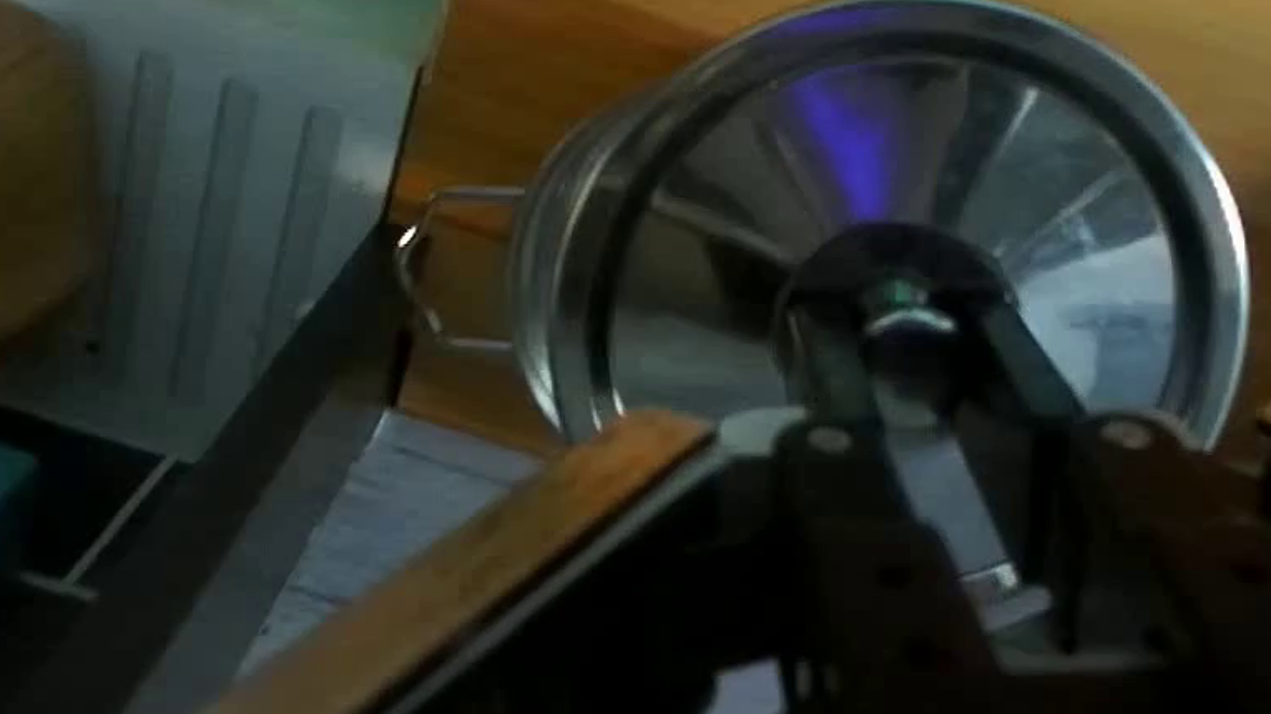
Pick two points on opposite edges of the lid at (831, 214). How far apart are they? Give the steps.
Physical size: about 9.8 cm
Endpoints: (572, 211), (1238, 220)
Apparent size = sqrt((1238 - 572)^2 + (220 - 211)^2) = 666 px
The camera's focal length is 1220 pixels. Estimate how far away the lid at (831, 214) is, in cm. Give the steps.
Depth = focal length * physical size / apparent size = 1220 * 9.8 / 666 = 18.0 cm
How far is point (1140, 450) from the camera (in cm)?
12.7
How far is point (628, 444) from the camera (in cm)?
12.4
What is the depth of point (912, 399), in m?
0.14
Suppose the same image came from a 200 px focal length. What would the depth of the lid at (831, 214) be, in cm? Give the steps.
Depth = focal length * physical size / apparent size = 200 * 9.8 / 666 = 2.9 cm
